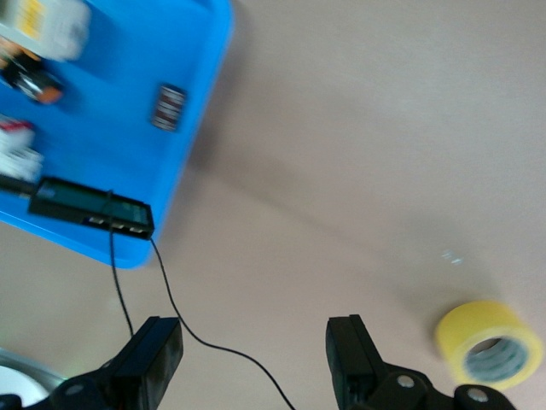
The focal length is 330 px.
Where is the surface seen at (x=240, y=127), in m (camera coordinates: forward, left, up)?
(0.360, 0.039, 0.088)

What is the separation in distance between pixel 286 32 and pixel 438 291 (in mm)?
364

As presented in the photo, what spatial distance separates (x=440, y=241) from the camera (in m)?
0.40

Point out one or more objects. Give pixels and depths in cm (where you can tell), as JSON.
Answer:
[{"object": "thin black cable", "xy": [171, 299]}, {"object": "blue tray", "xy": [128, 129], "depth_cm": 36.7}]

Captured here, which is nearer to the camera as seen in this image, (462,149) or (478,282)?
(462,149)

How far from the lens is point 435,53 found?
322mm

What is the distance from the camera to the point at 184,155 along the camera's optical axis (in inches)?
13.67

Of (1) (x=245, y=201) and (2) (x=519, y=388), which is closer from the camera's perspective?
(1) (x=245, y=201)

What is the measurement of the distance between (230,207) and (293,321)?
0.19 m

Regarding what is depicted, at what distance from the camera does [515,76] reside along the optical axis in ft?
1.07

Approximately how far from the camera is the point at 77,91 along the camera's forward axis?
35.4 centimetres

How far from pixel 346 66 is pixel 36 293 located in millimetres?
512

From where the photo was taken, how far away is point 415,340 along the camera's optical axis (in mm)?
466

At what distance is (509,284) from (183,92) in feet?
1.50

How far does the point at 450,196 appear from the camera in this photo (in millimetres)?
379

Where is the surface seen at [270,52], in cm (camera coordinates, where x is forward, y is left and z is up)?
(32.8, 0.5, 15.6)

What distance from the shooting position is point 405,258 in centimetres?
41.4

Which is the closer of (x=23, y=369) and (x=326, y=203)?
(x=326, y=203)
